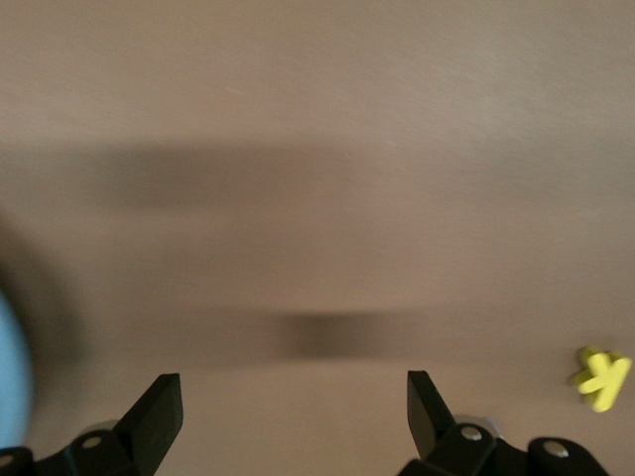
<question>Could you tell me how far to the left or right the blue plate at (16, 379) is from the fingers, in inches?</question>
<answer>5.5 inches to the left</answer>
